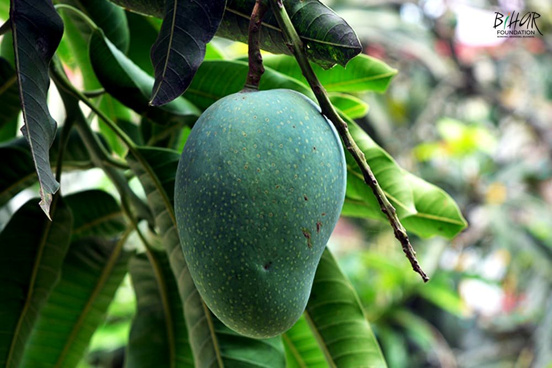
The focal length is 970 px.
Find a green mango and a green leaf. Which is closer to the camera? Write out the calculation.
Green mango: at (258, 206), depth ≈ 41.4 cm
Green leaf: at (341, 77), depth ≈ 58.7 cm
Depths: 41.4 < 58.7
Closer to the camera: green mango
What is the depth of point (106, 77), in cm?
53.3
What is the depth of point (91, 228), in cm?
63.1
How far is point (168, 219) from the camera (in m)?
0.53
